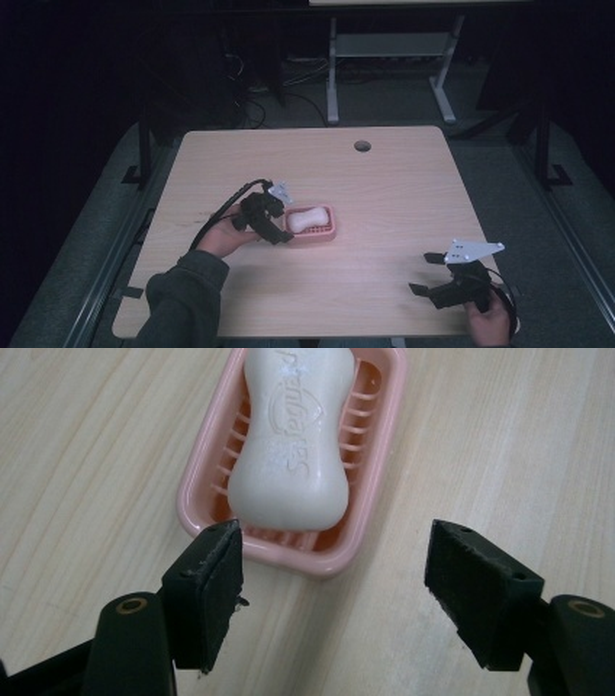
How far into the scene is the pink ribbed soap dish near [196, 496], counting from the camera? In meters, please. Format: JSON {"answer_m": 0.141}
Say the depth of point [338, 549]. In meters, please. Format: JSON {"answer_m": 0.132}
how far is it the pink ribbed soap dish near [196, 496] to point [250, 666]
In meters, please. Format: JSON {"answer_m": 0.086}
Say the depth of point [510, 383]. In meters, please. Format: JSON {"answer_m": 0.180}
